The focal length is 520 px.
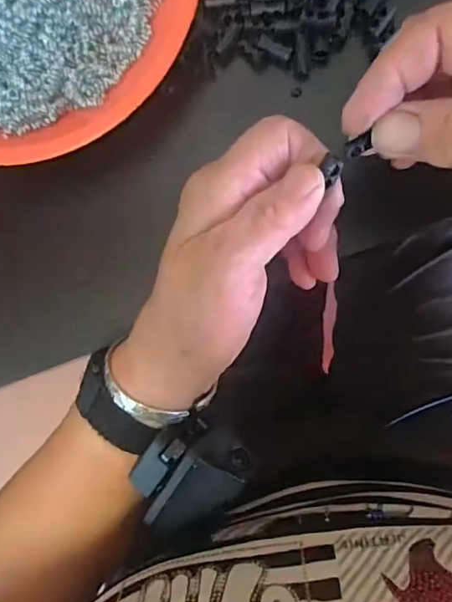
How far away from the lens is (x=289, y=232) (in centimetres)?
20.4

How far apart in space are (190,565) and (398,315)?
0.817 feet

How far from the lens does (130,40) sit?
284 mm

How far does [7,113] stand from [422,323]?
0.994 feet

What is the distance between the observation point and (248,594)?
198 millimetres

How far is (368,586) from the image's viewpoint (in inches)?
7.63

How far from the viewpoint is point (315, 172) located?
21.0 centimetres

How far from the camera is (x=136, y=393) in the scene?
0.23 metres

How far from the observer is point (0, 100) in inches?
11.07

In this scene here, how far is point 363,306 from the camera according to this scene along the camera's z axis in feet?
1.30

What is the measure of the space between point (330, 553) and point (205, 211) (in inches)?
5.92

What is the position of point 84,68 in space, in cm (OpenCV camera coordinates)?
(-7.3, -12.0, 28.4)

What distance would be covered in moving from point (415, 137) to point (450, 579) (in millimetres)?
166

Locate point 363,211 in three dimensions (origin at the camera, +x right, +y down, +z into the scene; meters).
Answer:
(0.103, -0.065, 0.392)

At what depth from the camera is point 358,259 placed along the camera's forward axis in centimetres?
39.7

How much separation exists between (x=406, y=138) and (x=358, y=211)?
0.654ft

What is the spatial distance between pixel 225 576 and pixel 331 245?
156 mm

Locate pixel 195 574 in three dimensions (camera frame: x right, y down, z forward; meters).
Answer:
(-0.013, 0.116, 0.212)
